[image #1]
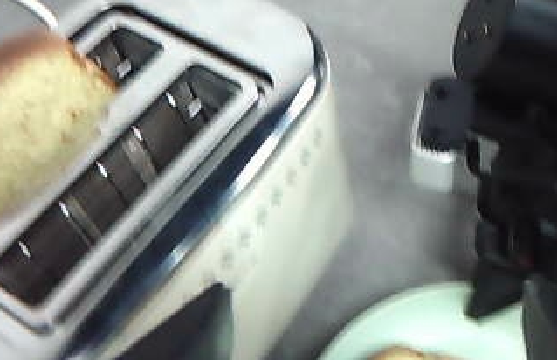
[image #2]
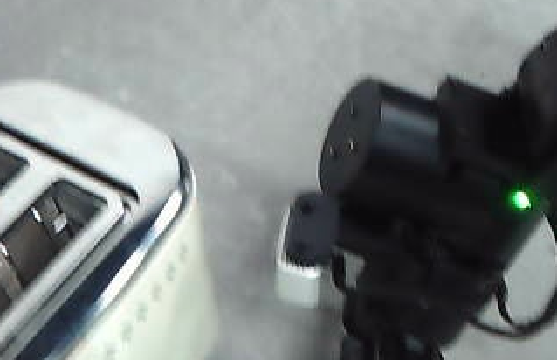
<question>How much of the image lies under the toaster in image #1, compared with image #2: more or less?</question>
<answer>more</answer>
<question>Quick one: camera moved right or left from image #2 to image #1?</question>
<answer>left</answer>
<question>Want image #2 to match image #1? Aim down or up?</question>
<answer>down</answer>
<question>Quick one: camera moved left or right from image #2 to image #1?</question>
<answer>left</answer>
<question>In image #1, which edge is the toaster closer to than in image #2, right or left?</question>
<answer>right</answer>
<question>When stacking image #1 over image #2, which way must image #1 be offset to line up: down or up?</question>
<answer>down</answer>
